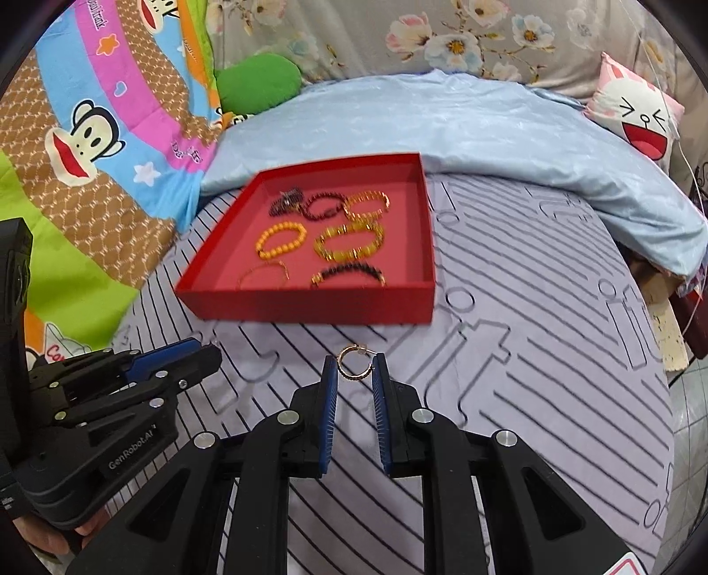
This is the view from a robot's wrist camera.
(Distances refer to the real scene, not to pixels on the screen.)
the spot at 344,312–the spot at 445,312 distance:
3.3 inches.
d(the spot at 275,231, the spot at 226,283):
3.7 inches.
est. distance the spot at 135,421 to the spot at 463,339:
8.5 inches.
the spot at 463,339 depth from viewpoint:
8.1 inches.
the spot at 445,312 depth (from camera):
8.8 inches.
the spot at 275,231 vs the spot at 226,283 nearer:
The spot at 226,283.
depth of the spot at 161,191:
16.5 inches.
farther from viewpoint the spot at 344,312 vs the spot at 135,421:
The spot at 344,312.
